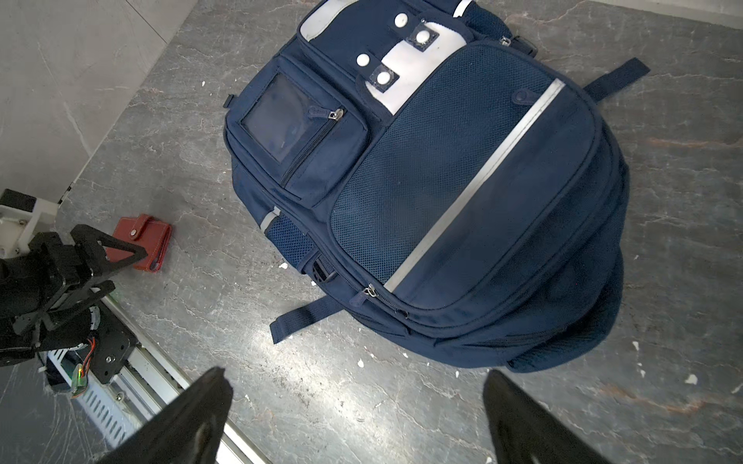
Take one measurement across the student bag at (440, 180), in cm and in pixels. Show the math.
Real span ≈ 41.6 cm
Endpoints: (230, 155), (627, 203)
Apparent span = √((627 − 230)² + (203 − 155)²) = 400 px
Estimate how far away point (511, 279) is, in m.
0.21
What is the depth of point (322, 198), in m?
0.28
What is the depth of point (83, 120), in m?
0.54
